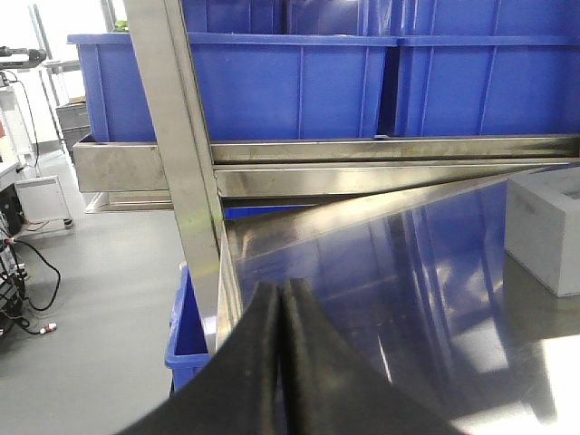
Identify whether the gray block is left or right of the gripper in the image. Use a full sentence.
To bring the tool in line with the gray block, nudge it right.
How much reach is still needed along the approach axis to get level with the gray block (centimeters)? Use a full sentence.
Measured along the approach axis, the fingertips are short of the gray block by 24.8 centimeters.
